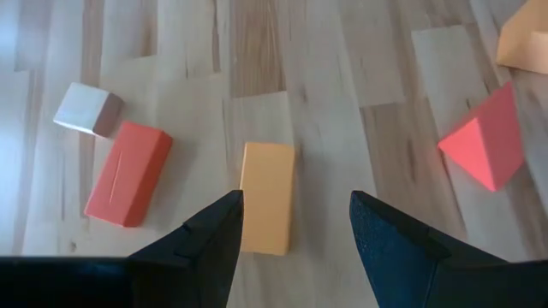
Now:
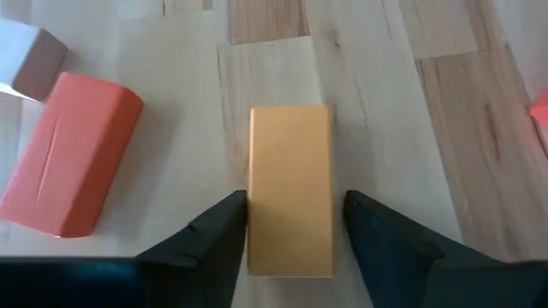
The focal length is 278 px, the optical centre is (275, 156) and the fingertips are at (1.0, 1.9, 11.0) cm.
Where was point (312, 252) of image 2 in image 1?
[274, 238]
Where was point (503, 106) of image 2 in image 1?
[420, 142]
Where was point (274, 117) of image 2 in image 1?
[257, 152]
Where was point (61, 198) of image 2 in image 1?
[124, 203]
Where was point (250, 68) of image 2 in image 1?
[244, 115]
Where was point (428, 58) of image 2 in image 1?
[369, 106]
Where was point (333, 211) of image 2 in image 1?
[292, 215]
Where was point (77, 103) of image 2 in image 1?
[133, 143]
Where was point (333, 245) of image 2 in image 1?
[289, 235]
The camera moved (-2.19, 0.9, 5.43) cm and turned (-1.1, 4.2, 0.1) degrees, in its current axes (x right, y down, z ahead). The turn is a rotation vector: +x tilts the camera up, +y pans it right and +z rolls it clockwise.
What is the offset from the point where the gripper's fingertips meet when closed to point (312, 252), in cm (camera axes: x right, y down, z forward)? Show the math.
Match in image 1: (274, 238)
Lens distortion: small
Corrected for the turn = (274, 238) rotated by (1.1, -4.2, -0.1) degrees = (254, 232)
Disparity in x = 254 - 312 = -58 px
Pixels from centre = 254 - 275 = -21 px
Depth = (focal length * move right - pixels from centre * move ahead) / disparity = (278 * (-2.19) - (-21) * 5.43) / (-58) = (-608.82 - (-114.03)) / (-58) = -494.79 / (-58) = 8.5 cm
Right of the camera = (x - centre x) * depth / focal length = (312 - 275) * 8.5 / 278 = 1.1 cm
Down from the camera = (y - centre y) * depth / focal length = (252 - 156) * 8.5 / 278 = 2.9 cm
From the fingertips = (right, down, depth) - fingertips = (1.1, 2.9, 8.5) - (1.0, 1.9, 11.0) = (0.1, 1.0, -2.5) cm
Would the fingertips close on that exact spot? maybe
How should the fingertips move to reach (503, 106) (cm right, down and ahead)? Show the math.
Match in image 1: (420, 142)
Lens distortion: small
Corrected for the turn = (420, 142) rotated by (1.1, -4.2, -0.1) degrees = (395, 137)
Disparity in x = 395 - 503 = -108 px
Pixels from centre = 395 - 275 = 120 px
Depth = (focal length * move right - pixels from centre * move ahead) / disparity = (278 * (-2.19) - 120 * 5.43) / (-108) = (-608.82 - 651.6) / (-108) = -1260.42 / (-108) = 11.7 cm
Right of the camera = (x - centre x) * depth / focal length = (503 - 275) * 11.7 / 278 = 9.6 cm
Down from the camera = (y - centre y) * depth / focal length = (106 - 156) * 11.7 / 278 = -2.1 cm
From the fingertips = (right, down, depth) - fingertips = (9.6, -2.1, 11.7) - (1.0, 1.9, 11.0) = (8.6, -4.0, 0.7) cm
Would the fingertips close on that exact spot? no
